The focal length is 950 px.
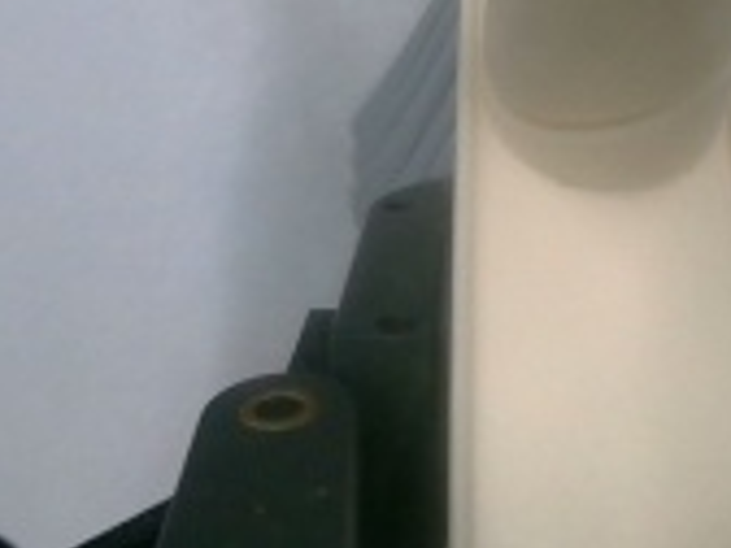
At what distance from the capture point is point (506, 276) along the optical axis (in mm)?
83

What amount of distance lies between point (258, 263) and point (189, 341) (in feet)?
0.060

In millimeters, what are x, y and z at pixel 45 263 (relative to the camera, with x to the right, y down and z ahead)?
(-57, -2, 181)

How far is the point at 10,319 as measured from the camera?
0.177m

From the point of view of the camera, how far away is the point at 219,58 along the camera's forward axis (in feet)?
0.641

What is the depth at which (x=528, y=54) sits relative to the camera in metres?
0.082

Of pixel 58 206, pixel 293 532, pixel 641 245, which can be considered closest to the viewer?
pixel 293 532

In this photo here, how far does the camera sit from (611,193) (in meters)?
0.086

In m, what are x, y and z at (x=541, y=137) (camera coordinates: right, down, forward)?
(0.017, -0.013, 0.088)

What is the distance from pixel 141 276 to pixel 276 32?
0.189ft

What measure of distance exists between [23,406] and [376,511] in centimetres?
10.8

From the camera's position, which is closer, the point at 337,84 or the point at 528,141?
the point at 528,141

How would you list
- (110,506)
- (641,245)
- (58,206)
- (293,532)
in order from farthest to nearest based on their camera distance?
1. (58,206)
2. (110,506)
3. (641,245)
4. (293,532)

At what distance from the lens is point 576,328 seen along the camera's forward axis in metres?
0.079

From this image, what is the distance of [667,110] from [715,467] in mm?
33

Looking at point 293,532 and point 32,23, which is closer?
point 293,532

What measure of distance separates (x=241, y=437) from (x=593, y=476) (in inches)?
1.06

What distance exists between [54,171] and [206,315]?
4.4 cm

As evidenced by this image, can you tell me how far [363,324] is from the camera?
0.276 feet

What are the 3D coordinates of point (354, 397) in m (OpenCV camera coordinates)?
(-0.001, 0.010, 0.080)

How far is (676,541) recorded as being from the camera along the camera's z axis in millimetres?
69

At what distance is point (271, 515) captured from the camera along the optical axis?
2.50 inches

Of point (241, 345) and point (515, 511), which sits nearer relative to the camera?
point (515, 511)
